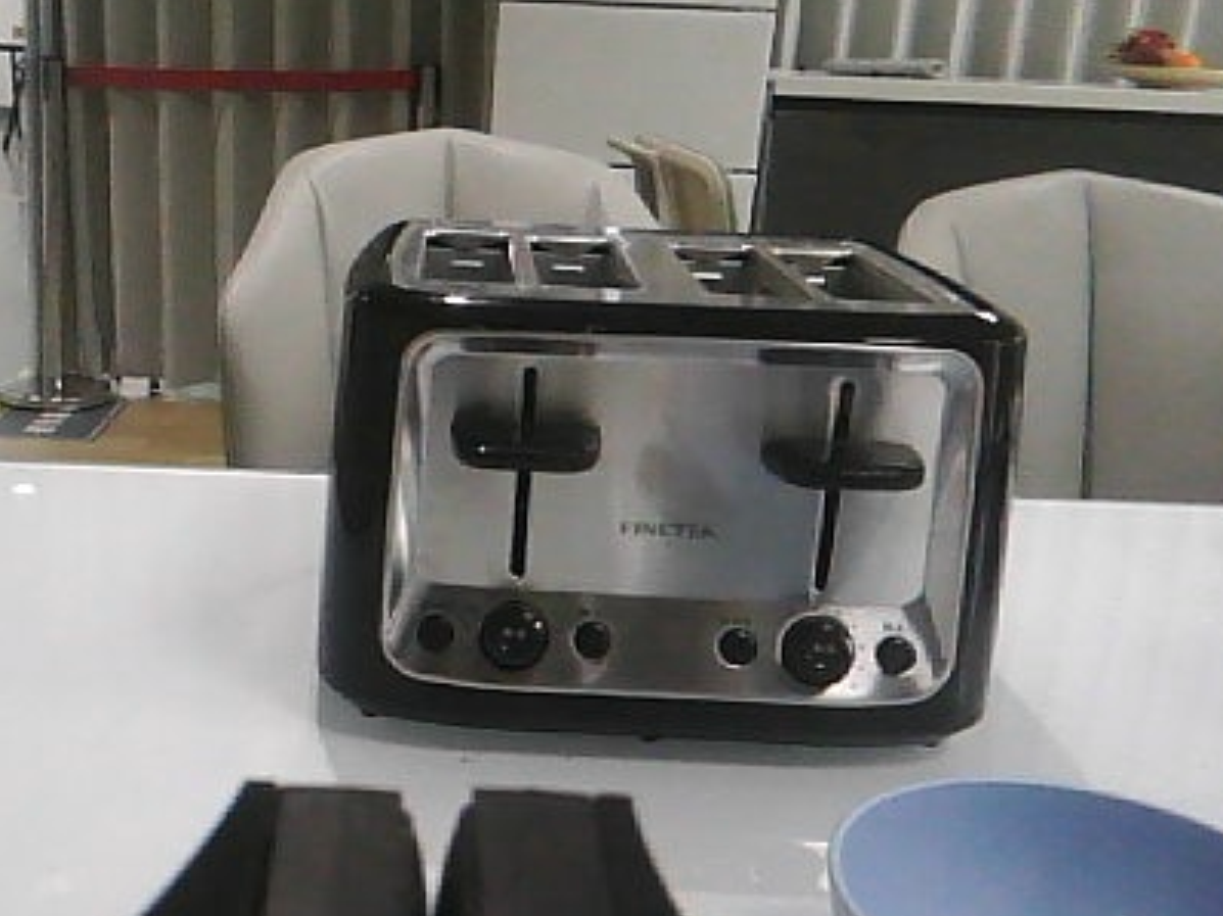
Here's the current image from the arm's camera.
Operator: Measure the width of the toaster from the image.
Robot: 25.2 cm
